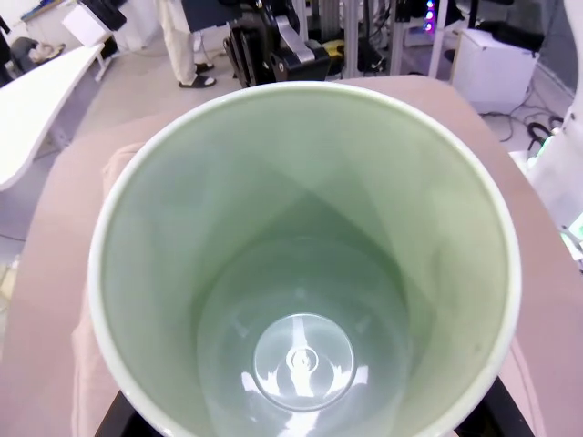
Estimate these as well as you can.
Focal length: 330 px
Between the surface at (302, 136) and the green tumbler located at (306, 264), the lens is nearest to the surface at (302, 136).
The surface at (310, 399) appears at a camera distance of 0.15 m.
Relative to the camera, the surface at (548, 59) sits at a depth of 2.06 m.
